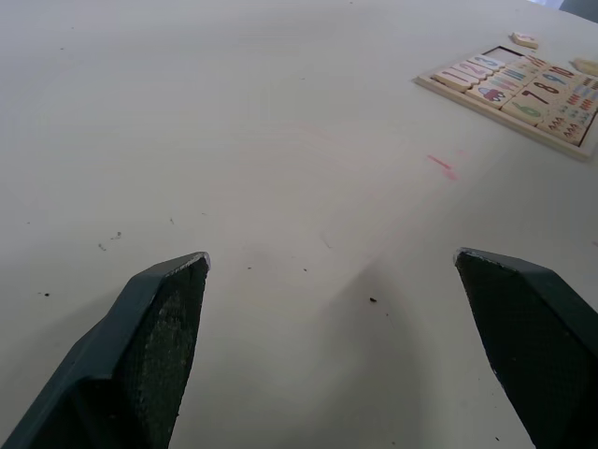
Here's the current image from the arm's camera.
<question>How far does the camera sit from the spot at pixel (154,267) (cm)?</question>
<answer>8.1 centimetres</answer>
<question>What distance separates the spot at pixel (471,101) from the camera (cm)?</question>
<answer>26.7 centimetres</answer>
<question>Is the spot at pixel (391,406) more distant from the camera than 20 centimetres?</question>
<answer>Nope</answer>
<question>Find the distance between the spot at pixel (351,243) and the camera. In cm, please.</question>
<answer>14.2 centimetres</answer>
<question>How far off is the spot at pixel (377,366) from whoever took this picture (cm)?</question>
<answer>10.9 centimetres</answer>
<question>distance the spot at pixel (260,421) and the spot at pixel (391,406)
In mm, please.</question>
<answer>37 millimetres</answer>
